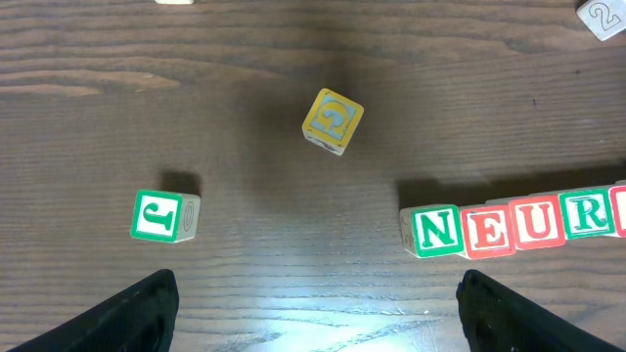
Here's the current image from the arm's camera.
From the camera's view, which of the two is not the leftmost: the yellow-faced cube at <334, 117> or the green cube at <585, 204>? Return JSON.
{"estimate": "the green cube"}
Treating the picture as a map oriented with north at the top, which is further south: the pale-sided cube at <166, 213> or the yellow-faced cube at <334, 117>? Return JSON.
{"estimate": "the pale-sided cube"}
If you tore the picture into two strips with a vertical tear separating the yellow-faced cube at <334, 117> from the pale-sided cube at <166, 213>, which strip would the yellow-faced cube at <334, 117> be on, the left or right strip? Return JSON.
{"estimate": "right"}
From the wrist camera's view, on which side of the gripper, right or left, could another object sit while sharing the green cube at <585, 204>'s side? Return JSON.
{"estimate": "right"}
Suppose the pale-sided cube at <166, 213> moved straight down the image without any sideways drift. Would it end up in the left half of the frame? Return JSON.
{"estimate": "yes"}
